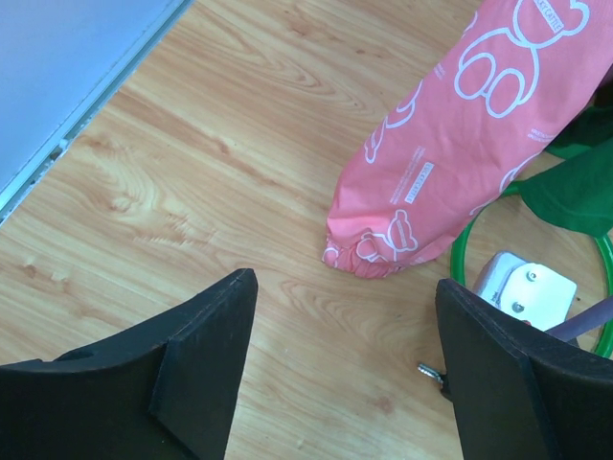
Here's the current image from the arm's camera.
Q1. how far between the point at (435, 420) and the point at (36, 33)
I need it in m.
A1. 0.454 metres

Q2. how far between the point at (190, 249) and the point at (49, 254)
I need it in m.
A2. 0.108 metres

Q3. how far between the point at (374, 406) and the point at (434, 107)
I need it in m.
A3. 0.245 metres

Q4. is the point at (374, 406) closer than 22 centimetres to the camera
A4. no

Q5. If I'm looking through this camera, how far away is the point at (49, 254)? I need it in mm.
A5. 353 millimetres

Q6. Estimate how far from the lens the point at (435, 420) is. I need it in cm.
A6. 34.0 centimetres

